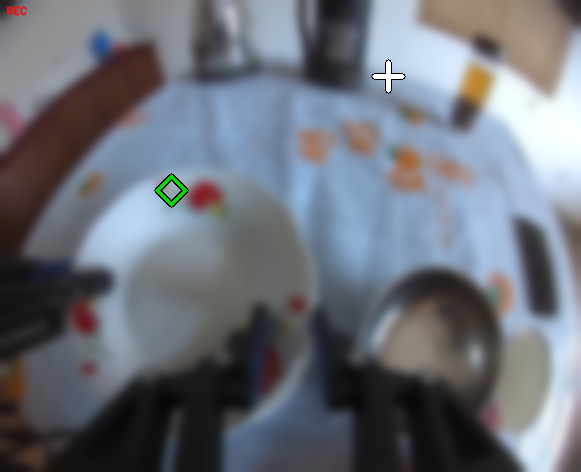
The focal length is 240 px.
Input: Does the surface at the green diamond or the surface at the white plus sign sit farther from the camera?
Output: The surface at the white plus sign.
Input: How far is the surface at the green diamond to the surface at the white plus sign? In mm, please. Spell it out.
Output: Six hundred twenty-two millimetres.
